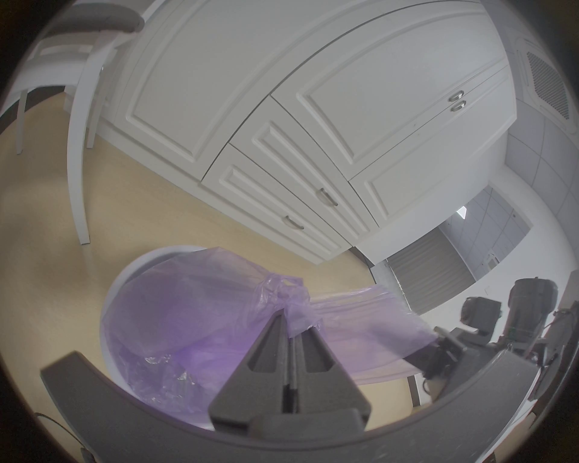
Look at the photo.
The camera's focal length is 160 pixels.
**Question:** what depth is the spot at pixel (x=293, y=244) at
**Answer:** roughly 31.7 inches

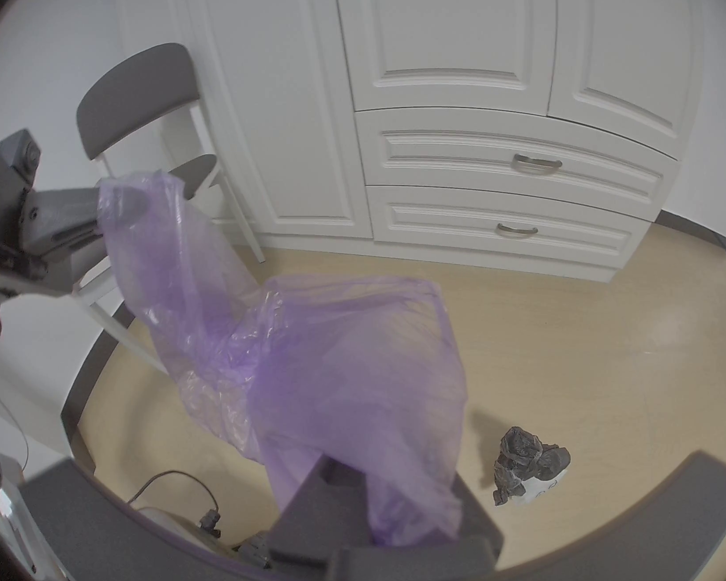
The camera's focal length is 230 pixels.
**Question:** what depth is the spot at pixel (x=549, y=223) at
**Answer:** roughly 18.0 inches

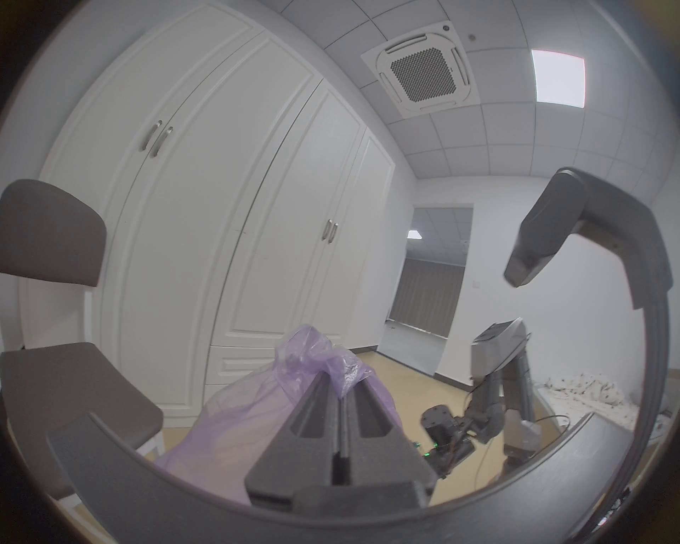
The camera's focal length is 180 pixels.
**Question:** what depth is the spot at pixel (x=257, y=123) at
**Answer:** roughly 21.3 inches

